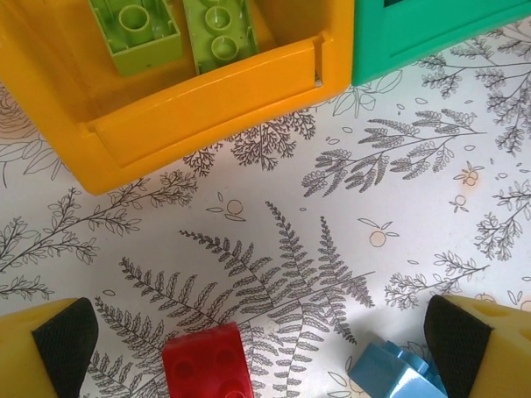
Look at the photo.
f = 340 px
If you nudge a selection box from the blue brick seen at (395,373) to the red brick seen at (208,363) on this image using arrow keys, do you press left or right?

Left.

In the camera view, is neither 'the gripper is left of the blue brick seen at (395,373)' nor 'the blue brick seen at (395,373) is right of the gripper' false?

Yes.

